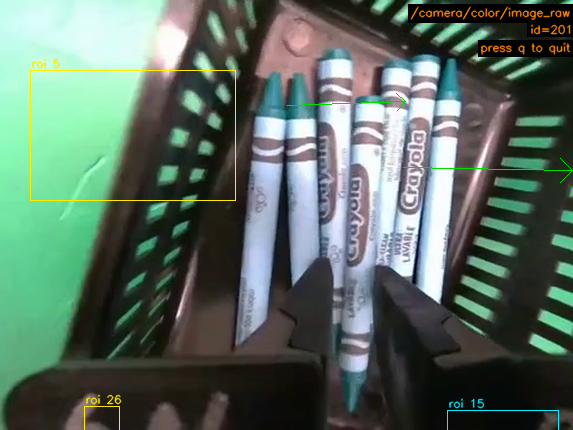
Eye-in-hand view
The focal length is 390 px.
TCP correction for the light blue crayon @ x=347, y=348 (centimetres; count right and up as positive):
-0.1, -1.7
